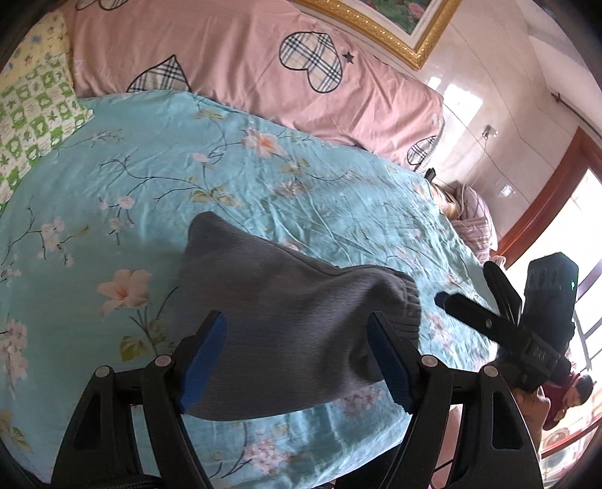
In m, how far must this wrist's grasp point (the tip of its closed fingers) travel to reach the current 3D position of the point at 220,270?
0.08

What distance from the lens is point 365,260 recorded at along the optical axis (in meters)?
0.37

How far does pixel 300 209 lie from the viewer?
401 millimetres

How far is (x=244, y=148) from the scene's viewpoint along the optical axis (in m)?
0.45

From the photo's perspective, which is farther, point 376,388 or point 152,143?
point 152,143

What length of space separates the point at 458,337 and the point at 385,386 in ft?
0.67

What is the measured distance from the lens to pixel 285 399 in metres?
0.13

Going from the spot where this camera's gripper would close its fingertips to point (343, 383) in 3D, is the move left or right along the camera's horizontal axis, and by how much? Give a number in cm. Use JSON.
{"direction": "right", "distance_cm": 3.6}

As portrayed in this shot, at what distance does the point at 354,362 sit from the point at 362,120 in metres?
0.69

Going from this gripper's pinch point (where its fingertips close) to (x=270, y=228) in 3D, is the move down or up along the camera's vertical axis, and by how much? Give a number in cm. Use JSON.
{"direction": "up", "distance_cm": 7.0}

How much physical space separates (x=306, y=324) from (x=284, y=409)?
63 millimetres

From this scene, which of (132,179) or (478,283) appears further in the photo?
(478,283)

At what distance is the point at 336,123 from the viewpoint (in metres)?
0.61

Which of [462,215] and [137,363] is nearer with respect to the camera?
[137,363]

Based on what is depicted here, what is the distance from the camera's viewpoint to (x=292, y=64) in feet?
1.45

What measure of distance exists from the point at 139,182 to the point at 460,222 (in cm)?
156.2

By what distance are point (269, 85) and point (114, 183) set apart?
1.414 ft

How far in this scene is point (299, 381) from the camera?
0.460ft

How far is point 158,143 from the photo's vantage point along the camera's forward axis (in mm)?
350

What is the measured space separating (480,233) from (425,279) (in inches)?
46.06

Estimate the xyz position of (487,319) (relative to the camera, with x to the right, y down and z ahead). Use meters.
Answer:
(0.139, 0.048, 0.119)

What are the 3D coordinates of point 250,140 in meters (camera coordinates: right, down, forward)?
(-0.104, -0.255, 0.476)

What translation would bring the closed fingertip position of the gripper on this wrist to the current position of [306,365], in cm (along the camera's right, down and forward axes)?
(0.8, 4.4, 1.7)

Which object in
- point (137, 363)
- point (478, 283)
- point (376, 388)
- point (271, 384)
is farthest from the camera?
point (478, 283)

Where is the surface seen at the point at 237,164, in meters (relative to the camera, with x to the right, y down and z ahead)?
(-0.113, -0.168, 0.413)

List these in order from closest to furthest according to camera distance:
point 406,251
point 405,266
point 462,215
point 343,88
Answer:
1. point 405,266
2. point 406,251
3. point 343,88
4. point 462,215

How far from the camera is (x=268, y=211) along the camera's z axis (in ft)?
1.21
